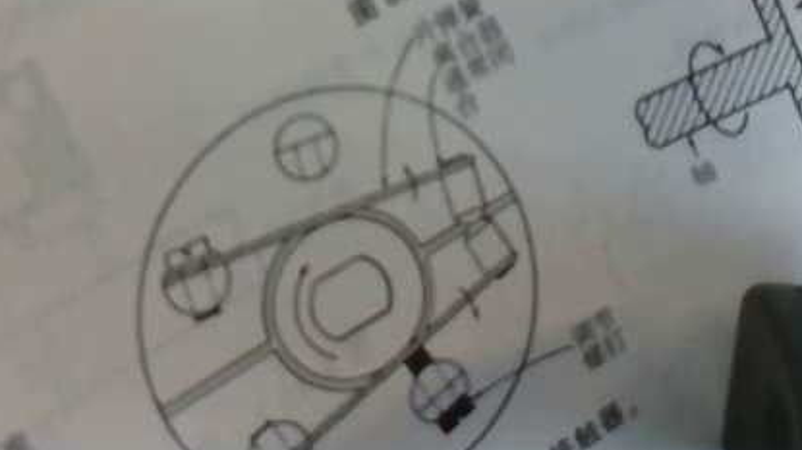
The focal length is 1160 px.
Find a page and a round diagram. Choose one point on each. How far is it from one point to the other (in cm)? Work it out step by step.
Page: pixel (314, 35), depth ~ 10.9 cm
Round diagram: pixel (335, 309), depth ~ 10.9 cm
Gap across the image ~ 2.6 cm
Depth gap = 10.9 - 10.9 = 0.0 cm
Straight-line distance = sqrt(gap across the image**2 + depth gap**2) = sqrt(2.6**2 + 0.0**2) = 2.6 cm
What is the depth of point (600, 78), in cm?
11.7
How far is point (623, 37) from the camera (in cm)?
11.8
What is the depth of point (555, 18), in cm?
11.6
